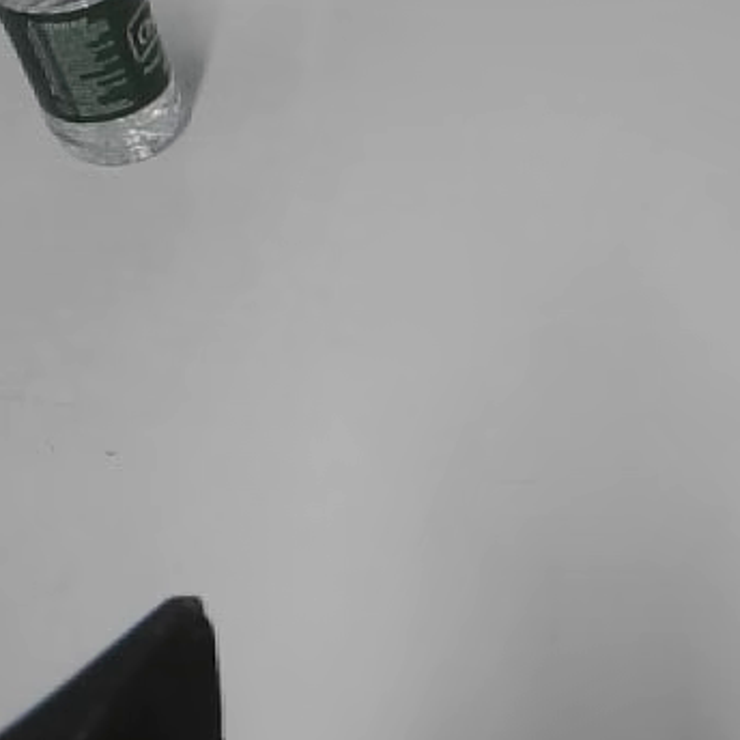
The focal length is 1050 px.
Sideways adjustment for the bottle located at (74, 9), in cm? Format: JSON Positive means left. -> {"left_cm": 16.2}
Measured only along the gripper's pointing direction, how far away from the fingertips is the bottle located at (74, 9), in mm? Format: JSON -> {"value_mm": 366}
